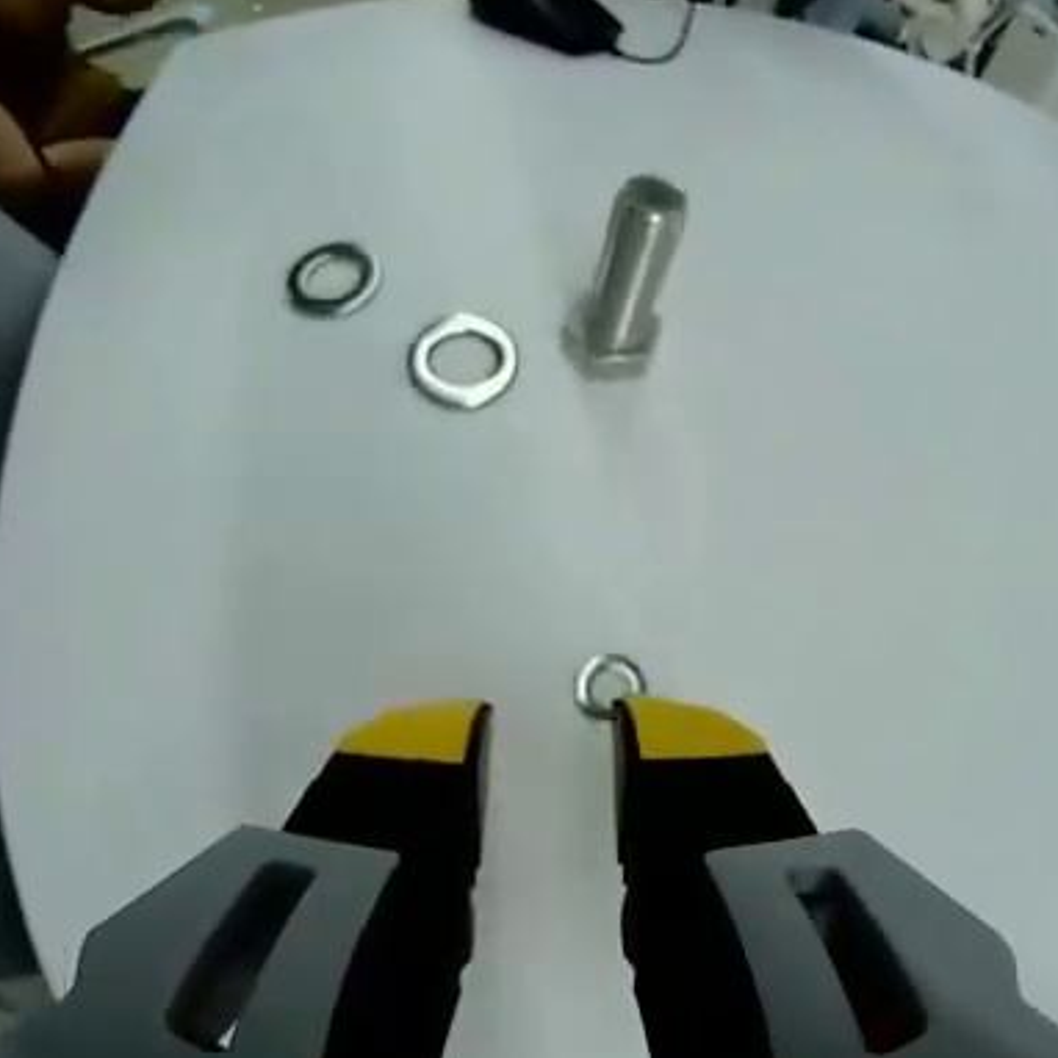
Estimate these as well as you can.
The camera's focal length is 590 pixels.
**check: width of the small washer @ column 455, row 328 < 6 centimeters?
(1) No
(2) Yes**
(2)

**Compute the depth of the small washer @ column 455, row 328 in camera coordinates.
(1) 182 centimeters
(2) 20 centimeters
(3) 87 centimeters
(4) 41 centimeters**
(2)

